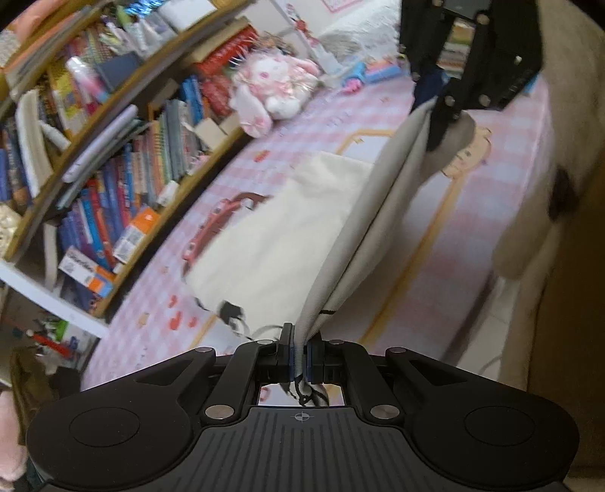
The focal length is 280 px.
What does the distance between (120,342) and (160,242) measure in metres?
0.26

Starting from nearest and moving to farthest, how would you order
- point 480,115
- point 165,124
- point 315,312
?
point 315,312
point 480,115
point 165,124

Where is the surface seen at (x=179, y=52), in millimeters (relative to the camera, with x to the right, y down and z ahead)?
(-319, -538, 532)

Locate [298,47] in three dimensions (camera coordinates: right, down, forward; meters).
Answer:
(-0.014, -0.597, 0.630)

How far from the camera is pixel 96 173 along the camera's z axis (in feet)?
1.70

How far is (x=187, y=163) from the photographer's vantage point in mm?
644

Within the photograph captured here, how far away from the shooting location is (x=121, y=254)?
0.57 meters

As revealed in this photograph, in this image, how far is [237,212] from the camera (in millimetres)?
470

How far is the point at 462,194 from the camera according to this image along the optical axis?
9.79 inches

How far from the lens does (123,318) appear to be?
53.7 cm

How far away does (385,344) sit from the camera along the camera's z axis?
0.721 ft

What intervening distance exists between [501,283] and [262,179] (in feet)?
1.35

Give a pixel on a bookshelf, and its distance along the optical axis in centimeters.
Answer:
(114, 170), 53.9 centimeters

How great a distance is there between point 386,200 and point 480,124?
284 mm

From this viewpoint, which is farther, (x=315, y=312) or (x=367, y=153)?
(x=367, y=153)

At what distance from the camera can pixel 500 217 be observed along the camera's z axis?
213mm

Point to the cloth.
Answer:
[287, 242]

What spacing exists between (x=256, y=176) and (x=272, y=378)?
461 millimetres

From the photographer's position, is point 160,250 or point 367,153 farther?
point 160,250
